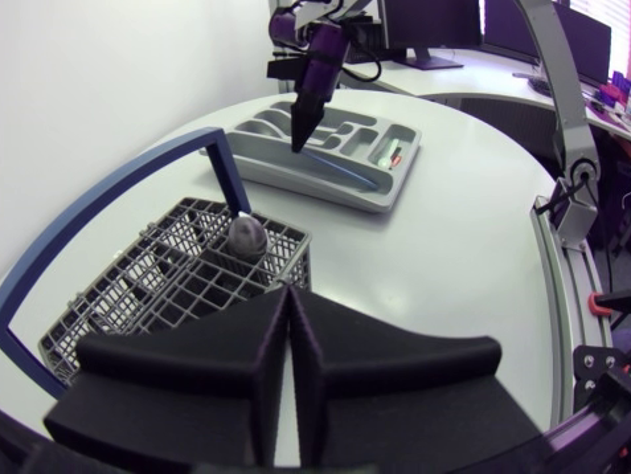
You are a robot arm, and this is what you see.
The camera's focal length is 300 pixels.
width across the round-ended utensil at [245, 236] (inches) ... 1.4
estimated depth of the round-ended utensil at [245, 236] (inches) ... 8.8
